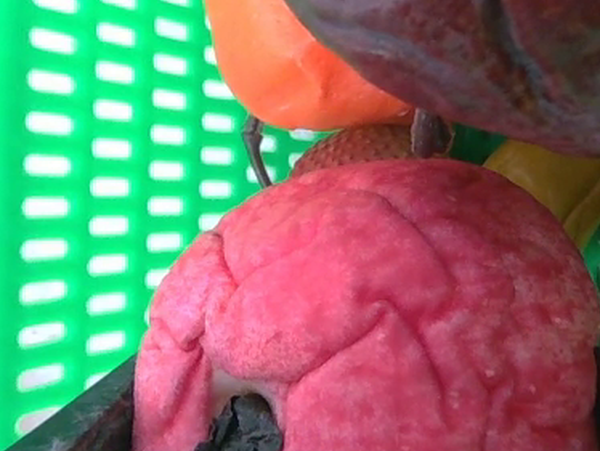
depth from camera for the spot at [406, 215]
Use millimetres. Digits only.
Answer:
77
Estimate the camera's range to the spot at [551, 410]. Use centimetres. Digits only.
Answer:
7.0
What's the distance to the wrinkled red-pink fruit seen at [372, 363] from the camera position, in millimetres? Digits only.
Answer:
67
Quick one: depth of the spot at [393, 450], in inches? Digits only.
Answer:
2.6
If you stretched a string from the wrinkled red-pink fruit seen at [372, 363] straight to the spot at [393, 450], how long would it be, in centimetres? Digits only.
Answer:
0.9
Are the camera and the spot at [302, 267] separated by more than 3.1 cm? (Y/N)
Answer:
Y.
